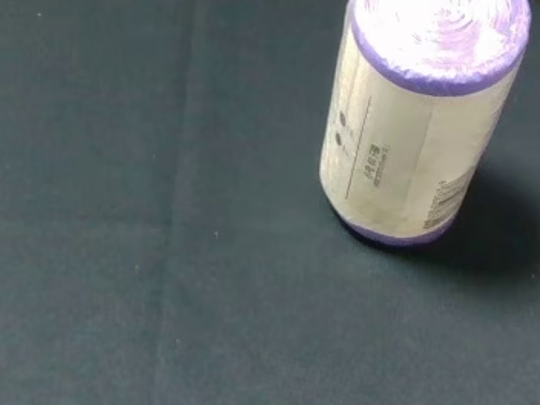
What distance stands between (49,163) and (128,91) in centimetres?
5.2

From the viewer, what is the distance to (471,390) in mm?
370

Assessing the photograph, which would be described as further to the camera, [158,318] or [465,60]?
[158,318]

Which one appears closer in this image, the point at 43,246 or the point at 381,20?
the point at 381,20

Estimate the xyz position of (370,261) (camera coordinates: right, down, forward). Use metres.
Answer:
(0.043, 0.025, 0.398)

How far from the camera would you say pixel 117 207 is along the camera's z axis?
404 millimetres

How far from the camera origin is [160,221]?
0.402m

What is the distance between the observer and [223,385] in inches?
14.34

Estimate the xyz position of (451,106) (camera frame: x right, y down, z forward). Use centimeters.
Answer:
(6.2, -3.2, 31.7)

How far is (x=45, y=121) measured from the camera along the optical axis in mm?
425

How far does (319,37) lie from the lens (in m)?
0.462

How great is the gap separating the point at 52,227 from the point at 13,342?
5.4cm

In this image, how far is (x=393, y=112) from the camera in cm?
32.7

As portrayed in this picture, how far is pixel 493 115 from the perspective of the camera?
1.104 ft

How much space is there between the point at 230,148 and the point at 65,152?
0.074 metres

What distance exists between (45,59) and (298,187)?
13.6 centimetres

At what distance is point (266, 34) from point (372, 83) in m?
0.149

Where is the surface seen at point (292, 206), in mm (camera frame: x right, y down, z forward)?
(10, 2, 410)

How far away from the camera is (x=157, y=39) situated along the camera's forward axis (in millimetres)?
455

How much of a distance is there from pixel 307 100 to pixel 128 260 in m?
0.117

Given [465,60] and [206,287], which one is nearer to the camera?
[465,60]
